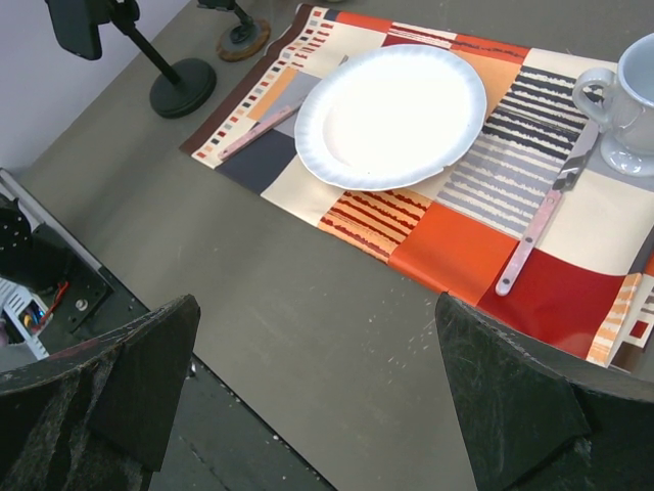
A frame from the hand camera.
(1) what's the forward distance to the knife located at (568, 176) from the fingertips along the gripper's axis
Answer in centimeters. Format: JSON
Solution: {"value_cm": 21.7}
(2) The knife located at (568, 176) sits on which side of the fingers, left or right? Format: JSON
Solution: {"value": "right"}
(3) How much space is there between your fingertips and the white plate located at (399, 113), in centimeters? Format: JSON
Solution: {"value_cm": 37.0}
